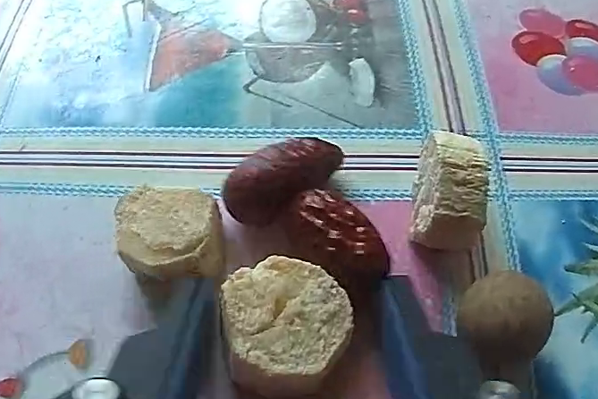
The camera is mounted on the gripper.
I'd like to know the width of the pale chunk. Tell me briefly. 27 mm or so.
